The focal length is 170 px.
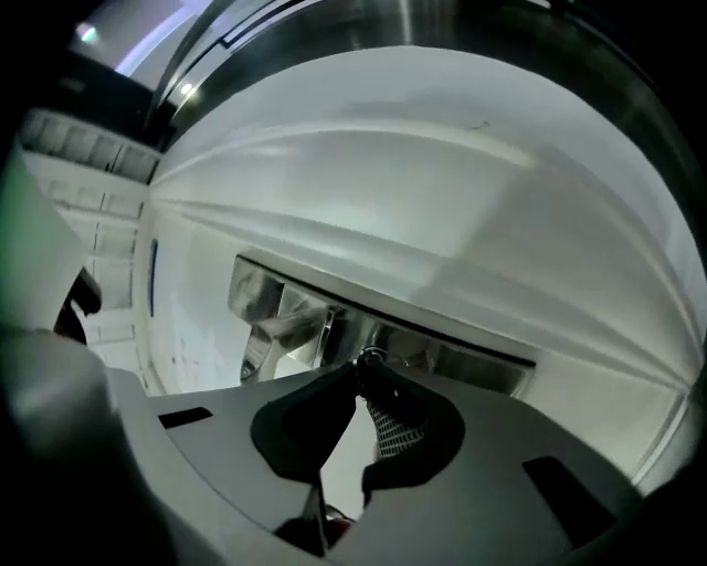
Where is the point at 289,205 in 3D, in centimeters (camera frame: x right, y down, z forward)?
(-5.0, -5.8, 11.4)

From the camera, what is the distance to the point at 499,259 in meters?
0.079

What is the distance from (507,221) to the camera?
0.243 feet

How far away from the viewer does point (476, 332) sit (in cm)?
10.3

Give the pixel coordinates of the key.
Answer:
(373, 358)

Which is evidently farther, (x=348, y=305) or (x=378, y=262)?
(x=348, y=305)

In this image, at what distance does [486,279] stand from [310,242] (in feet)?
0.379

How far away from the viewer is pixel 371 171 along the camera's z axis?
0.092 meters

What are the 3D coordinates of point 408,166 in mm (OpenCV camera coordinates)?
(30, -68, 85)

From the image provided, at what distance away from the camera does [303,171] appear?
10.5 centimetres

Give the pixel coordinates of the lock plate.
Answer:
(284,313)

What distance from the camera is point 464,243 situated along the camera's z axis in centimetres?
8.4

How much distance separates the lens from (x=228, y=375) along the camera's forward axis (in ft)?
0.606

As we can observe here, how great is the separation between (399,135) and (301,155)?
7.1 centimetres

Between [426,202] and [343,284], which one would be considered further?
[343,284]

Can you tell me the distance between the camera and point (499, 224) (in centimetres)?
7.6

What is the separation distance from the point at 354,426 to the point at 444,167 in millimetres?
226

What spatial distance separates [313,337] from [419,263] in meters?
0.102
